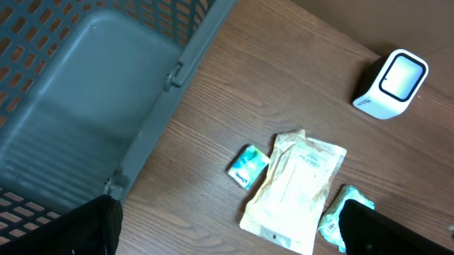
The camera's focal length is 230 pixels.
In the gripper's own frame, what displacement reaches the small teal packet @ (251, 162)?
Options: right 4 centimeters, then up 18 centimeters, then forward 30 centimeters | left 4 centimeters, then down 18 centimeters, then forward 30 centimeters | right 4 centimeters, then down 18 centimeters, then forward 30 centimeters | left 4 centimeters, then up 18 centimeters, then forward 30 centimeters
right 4 centimeters, then down 18 centimeters, then forward 30 centimeters
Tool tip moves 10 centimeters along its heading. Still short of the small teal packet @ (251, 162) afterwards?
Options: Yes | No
Yes
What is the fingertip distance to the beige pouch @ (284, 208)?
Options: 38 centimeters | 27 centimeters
38 centimeters
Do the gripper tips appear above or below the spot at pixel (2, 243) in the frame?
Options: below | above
above
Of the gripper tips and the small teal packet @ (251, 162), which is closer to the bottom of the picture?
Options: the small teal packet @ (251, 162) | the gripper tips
the gripper tips
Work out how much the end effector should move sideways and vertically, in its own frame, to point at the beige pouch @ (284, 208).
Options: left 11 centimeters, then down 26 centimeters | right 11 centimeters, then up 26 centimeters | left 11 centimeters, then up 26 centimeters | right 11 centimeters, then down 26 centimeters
right 11 centimeters, then down 26 centimeters
